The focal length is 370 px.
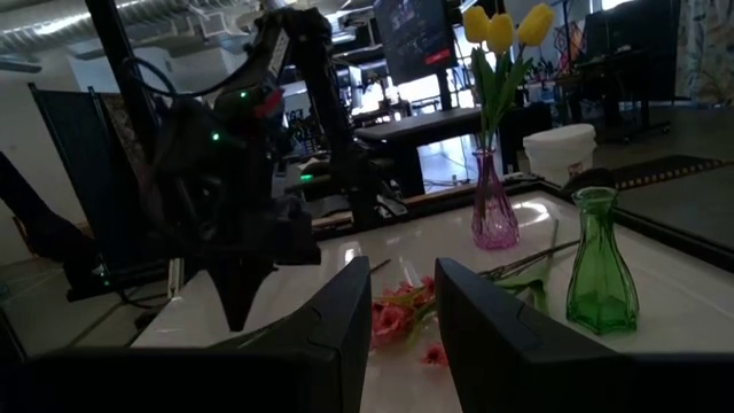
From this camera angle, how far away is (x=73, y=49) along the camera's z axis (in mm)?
4000

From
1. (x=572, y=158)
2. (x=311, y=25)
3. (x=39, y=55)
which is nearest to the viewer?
(x=311, y=25)

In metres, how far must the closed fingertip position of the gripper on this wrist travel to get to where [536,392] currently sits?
0.057

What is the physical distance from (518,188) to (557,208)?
0.442ft

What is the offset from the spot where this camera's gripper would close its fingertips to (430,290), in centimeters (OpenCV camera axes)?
(6.2, 7.5, 32.3)

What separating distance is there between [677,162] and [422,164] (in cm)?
318.4

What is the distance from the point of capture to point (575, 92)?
4614 millimetres

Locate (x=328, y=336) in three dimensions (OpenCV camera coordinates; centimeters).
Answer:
(-0.6, 2.1, 6.2)

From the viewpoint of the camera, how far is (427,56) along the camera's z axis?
4.120 feet

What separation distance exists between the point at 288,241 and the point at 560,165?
259.8 cm

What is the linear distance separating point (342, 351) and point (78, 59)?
5338 mm

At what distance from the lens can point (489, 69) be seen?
47.9cm

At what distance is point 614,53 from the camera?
4.338m

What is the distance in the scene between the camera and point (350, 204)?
2.452 ft

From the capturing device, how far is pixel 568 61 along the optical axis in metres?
4.579

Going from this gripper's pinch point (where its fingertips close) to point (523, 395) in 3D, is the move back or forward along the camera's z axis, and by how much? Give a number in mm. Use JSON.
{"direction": "back", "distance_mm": 51}

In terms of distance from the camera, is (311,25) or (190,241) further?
(311,25)

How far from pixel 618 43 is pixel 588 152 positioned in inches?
111.14

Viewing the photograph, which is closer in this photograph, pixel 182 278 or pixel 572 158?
pixel 182 278

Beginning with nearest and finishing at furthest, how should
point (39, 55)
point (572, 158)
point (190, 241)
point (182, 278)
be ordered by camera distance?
point (190, 241) < point (182, 278) < point (572, 158) < point (39, 55)

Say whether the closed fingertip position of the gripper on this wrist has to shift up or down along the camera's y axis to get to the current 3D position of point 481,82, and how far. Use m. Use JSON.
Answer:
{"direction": "up", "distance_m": 0.185}

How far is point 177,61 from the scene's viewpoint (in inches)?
189.79

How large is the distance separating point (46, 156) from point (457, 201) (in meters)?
4.450

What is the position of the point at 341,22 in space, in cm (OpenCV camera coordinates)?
(-33.6, -238.4, 475.9)

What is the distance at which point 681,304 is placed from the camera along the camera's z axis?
35.5 centimetres

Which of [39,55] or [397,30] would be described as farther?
[39,55]

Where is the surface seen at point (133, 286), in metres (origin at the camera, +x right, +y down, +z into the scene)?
(-0.490, 0.161, 0.778)
